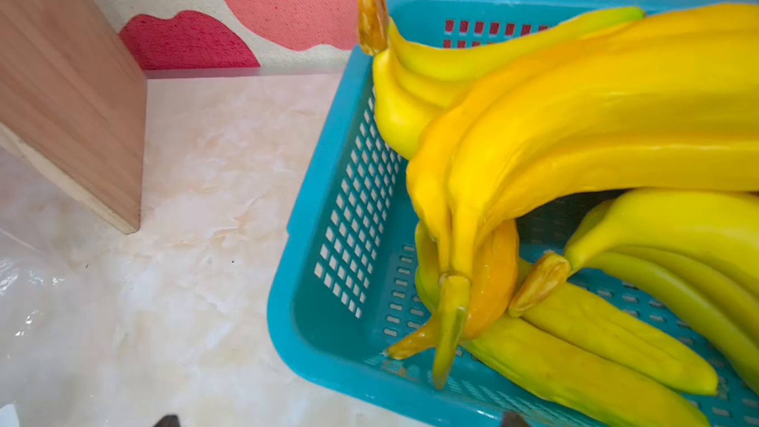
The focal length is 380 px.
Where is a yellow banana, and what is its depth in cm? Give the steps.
Pixel: (560, 372)
Opposite edges: (580, 410), (603, 359)
Size in pixels = sqrt((603 - 580)**2 + (410 - 359)**2) = 56 px
True size ~ 2.9 cm
Depth = focal length * true size / size in pixels = 380 * 2.9 / 56 = 19.7 cm
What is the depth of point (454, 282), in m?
0.157
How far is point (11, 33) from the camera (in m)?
0.252
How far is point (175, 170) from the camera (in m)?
0.378
